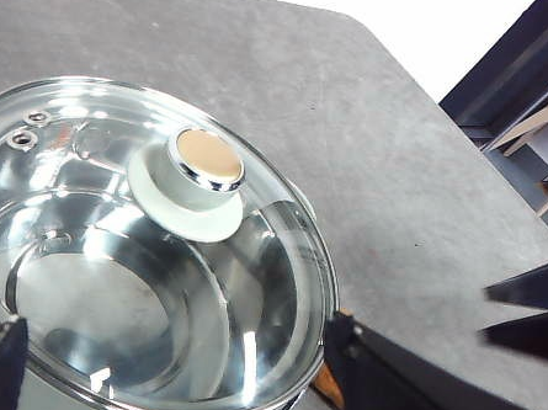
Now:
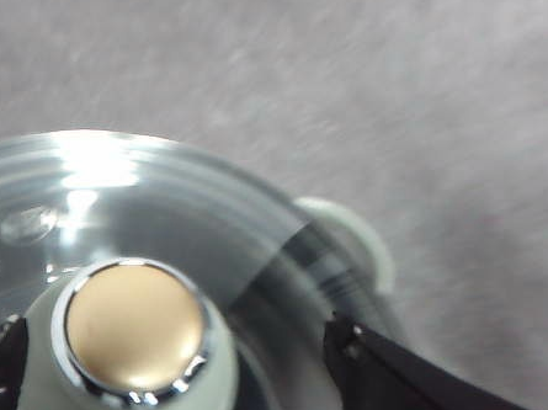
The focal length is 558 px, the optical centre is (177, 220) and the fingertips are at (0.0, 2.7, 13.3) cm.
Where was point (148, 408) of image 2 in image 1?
[211, 190]
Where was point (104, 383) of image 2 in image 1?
[194, 170]
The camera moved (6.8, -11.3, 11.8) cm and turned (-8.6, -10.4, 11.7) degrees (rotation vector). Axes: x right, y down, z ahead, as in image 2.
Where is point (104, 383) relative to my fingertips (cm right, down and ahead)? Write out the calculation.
Match in image 1: (194, 170)
Lens distortion: small
With the camera's turn undone = (194, 170) rotated by (8.6, 10.4, -11.7) degrees = (278, 69)
Disparity in y = 69 - 383 = -314 px
Pixels from centre = 69 - 220 = -151 px
Depth = (focal length * move down - pixels from centre * move ahead) / disparity = (558 * (-11.3) - (-151) * 11.8) / (-314) = (-6305.4 - (-1781.8)) / (-314) = -4523.6 / (-314) = 14.4 cm
Right of the camera = (x - centre x) * depth / focal length = (104 - 177) * 14.4 / 558 = -1.9 cm
Down from the camera = (y - centre y) * depth / focal length = (383 - 220) * 14.4 / 558 = 4.2 cm
From the fingertips = (right, down, depth) - fingertips = (-1.9, 4.2, 14.4) - (0.0, 2.7, 13.3) = (-1.9, 1.5, 1.1) cm
If I closed now, would that point be between the fingertips? no
